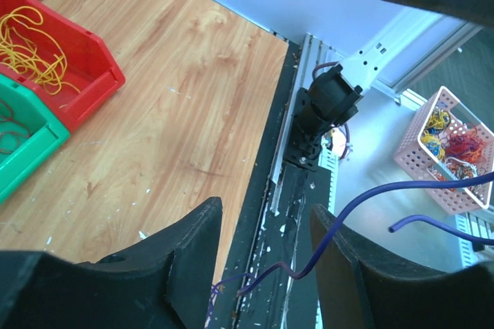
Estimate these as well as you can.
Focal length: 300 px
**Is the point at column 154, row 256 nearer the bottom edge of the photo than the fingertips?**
yes

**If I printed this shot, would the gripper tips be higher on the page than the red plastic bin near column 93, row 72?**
no

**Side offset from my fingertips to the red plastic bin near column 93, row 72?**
26.5 cm to the left

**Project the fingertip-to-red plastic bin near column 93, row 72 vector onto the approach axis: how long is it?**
31.0 cm

